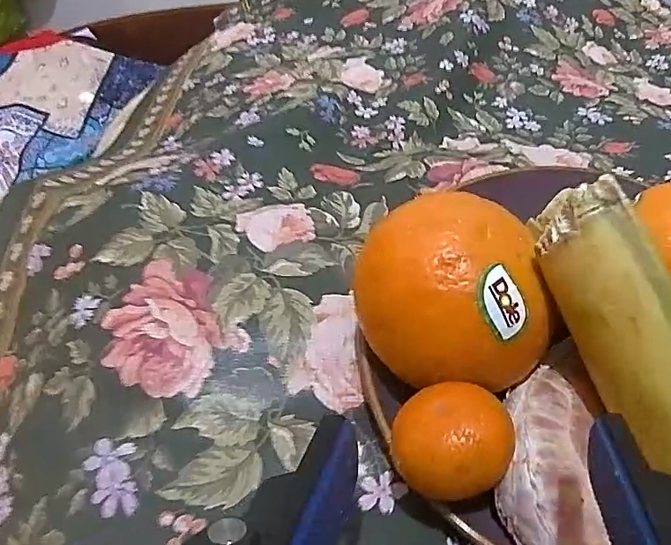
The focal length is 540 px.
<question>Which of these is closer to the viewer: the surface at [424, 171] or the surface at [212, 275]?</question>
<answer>the surface at [212, 275]</answer>
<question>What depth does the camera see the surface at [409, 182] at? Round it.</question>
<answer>11 in</answer>
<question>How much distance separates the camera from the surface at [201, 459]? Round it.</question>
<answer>7 in</answer>
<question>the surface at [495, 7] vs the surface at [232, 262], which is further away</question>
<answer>the surface at [495, 7]</answer>
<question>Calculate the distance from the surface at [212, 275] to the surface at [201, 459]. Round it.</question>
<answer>3 in</answer>
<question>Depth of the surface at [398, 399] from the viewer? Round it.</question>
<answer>7 in</answer>
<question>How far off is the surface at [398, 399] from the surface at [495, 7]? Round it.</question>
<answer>16 in</answer>
